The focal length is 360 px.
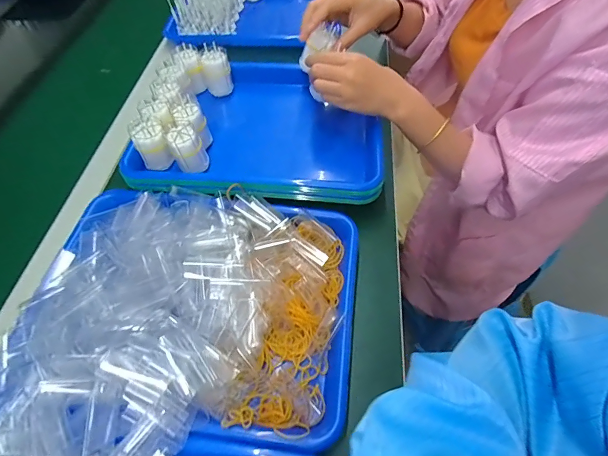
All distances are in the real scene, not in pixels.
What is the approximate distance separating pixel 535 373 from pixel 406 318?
2.753 feet

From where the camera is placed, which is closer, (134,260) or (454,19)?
(134,260)

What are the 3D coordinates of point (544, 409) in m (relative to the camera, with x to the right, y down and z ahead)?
(0.151, 0.114, 0.227)

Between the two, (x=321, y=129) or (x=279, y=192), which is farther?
(x=321, y=129)

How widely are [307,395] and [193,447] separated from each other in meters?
0.105

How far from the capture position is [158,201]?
42.5 cm

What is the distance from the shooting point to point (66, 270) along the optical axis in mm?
367

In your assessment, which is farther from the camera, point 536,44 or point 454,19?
point 454,19

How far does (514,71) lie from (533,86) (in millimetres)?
42

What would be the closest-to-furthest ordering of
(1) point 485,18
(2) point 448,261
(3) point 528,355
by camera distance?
(3) point 528,355, (1) point 485,18, (2) point 448,261

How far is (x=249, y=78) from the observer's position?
58.2 cm

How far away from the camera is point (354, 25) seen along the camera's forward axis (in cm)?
50.1

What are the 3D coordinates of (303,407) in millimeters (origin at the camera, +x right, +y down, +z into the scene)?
(-1, 164, 331)

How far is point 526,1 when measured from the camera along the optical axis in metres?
0.409

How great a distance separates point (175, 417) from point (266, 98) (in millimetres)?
465

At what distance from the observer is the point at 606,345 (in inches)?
7.77

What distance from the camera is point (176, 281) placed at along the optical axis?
34.2 cm

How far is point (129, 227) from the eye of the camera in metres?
0.395

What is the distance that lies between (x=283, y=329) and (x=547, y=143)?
36.5 centimetres

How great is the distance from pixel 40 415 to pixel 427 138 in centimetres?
49.2

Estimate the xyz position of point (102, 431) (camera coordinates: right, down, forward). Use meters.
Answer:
(-0.155, 0.156, 0.278)

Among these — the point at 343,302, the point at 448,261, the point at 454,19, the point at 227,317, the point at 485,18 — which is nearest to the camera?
the point at 227,317

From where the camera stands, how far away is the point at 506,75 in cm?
44.7
